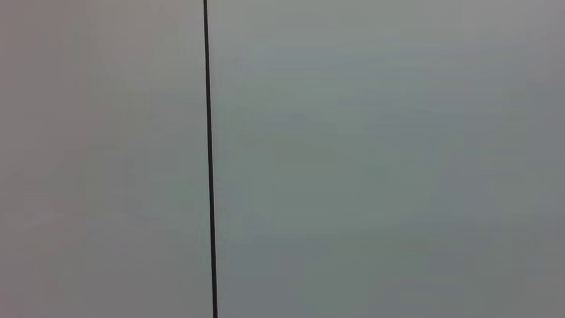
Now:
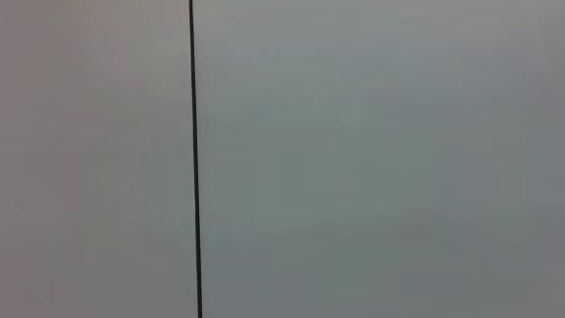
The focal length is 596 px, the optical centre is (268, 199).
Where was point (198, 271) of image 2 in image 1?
[213, 273]
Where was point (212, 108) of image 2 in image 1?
[226, 110]
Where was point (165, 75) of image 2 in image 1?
[179, 77]
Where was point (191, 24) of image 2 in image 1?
[206, 26]
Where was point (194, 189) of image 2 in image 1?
[209, 192]
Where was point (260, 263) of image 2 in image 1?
[275, 265]
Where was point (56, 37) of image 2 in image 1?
[72, 40]
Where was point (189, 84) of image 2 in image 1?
[204, 87]
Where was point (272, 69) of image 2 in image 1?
[286, 71]
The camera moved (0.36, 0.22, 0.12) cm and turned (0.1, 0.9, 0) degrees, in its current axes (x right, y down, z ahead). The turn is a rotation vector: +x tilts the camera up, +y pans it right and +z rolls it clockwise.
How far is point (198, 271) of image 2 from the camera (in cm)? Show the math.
Same point in image 1: (213, 273)
Lens distortion: small
With the camera's turn undone = (213, 273) rotated by (-0.1, -0.9, 0) degrees = (204, 274)
Shift in x = 204 − 198 = 6 px, too small to triangulate
Depth ≈ 41.7 cm
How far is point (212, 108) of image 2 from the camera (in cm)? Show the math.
Same point in image 1: (226, 110)
Lens distortion: small
With the camera's turn undone = (226, 110) rotated by (-0.1, -0.9, 0) degrees = (217, 111)
Shift in x = 217 − 212 = 5 px, too small to triangulate
Depth ≈ 46.7 cm
